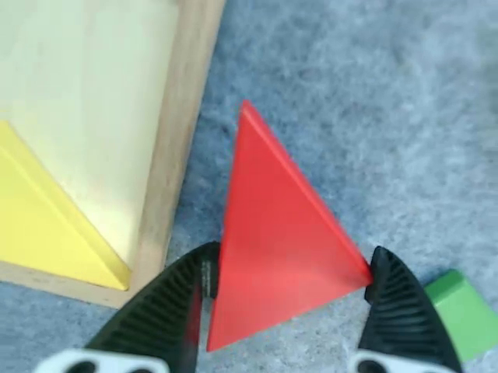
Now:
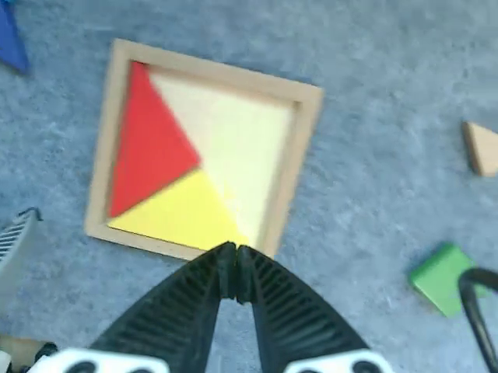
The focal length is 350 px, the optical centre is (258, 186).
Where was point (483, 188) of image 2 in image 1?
out of view
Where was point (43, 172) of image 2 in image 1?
out of view
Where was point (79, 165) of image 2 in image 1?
out of view
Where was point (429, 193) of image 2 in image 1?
[430, 186]
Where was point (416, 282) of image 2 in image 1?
hidden
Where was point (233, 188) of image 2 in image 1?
[72, 158]
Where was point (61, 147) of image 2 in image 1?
out of view
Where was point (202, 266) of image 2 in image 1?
on the gripper
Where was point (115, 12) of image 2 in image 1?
out of view
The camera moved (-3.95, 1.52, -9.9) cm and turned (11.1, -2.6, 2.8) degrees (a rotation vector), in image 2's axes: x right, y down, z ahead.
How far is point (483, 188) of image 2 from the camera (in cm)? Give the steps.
In image 1: out of view, so can't triangulate
Depth by eye ≈ 20.8 cm
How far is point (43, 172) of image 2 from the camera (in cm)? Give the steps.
In image 1: out of view, so can't triangulate
Depth by eye ≈ 22.1 cm
